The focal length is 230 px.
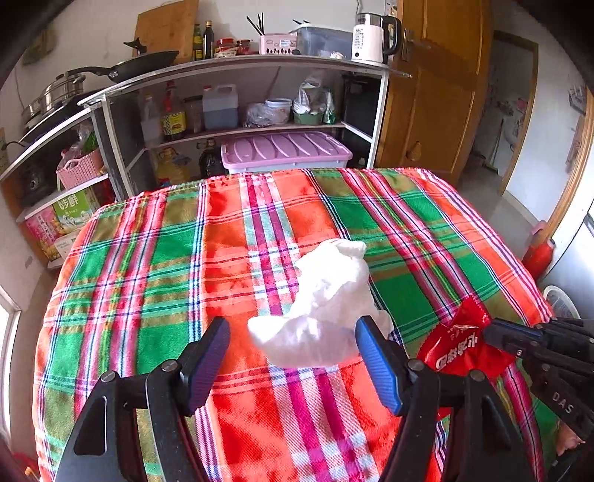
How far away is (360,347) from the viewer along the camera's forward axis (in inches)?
4.21

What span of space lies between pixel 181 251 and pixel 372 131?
38.69 inches

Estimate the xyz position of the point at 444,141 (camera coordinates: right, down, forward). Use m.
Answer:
(0.873, -0.691, 0.986)

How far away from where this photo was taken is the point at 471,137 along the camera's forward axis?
0.985 m

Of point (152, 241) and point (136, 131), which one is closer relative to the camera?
point (152, 241)

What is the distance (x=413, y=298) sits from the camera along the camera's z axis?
16.9 centimetres

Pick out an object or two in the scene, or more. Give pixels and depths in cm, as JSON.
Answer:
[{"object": "crumpled white tissue", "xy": [326, 307], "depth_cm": 12.1}]

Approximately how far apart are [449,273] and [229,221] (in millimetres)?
226

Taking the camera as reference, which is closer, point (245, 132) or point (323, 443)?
point (323, 443)

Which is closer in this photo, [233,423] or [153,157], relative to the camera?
[233,423]

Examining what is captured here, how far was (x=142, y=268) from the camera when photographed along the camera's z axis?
178 millimetres

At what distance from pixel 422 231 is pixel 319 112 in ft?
3.152

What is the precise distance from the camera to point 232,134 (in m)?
0.886

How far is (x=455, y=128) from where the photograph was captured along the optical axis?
0.927m

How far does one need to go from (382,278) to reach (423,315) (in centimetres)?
4.7

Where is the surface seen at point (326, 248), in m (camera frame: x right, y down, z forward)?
(0.021, -0.007, 0.155)

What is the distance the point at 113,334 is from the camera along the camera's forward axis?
0.428 feet

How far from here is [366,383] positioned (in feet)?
0.401
